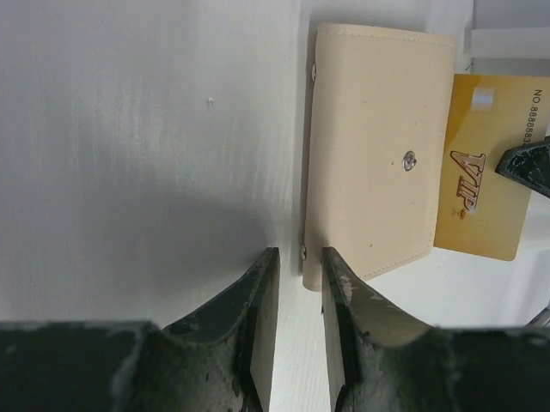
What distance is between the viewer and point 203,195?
0.407ft

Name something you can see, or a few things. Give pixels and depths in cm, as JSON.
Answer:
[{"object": "gold card", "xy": [488, 172], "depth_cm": 16.6}]

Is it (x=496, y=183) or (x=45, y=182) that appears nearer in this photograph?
(x=45, y=182)

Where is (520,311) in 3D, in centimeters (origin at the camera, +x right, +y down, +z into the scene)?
(33.2, 14.3, 47.4)

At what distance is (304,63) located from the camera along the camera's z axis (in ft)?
0.437

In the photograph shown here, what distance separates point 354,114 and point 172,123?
0.066 m

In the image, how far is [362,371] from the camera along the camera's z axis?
0.054m

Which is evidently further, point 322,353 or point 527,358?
point 322,353

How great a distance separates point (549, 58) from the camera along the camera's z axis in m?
0.168

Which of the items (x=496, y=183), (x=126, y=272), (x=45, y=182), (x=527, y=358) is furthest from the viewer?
(x=496, y=183)

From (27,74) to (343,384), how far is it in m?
0.098

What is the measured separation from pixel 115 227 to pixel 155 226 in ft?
0.038

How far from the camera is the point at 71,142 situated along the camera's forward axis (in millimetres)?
96

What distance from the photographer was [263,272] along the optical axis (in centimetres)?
11.1

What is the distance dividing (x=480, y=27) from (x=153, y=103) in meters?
0.178

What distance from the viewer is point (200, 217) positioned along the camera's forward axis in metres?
0.126

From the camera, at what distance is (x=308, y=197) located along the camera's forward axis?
5.86 inches

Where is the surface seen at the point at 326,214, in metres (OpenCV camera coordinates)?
(0.020, 0.003, 0.146)
